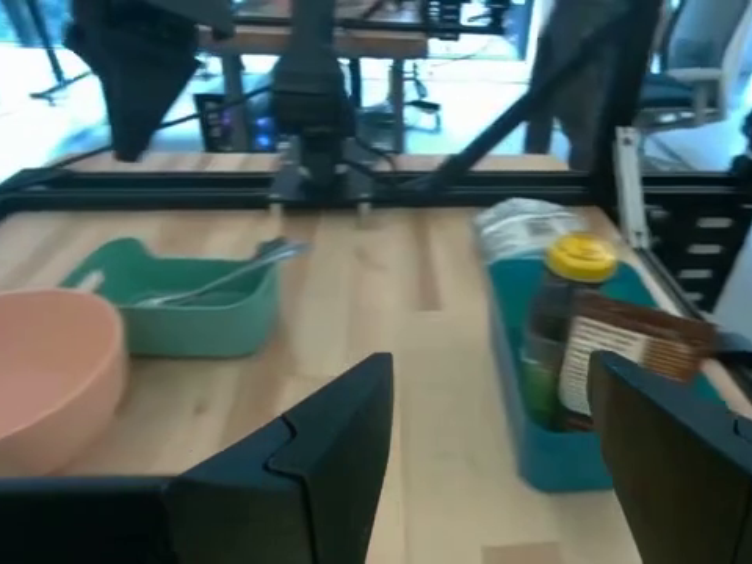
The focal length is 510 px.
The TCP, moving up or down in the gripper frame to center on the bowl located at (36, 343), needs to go 0.104 metres down.
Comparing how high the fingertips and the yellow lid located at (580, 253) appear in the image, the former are lower.
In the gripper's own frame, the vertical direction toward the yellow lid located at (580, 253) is down.
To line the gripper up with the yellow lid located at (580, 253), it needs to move 0.078 metres to the right.
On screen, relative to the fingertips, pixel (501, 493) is lower.
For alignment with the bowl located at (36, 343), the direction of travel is left.
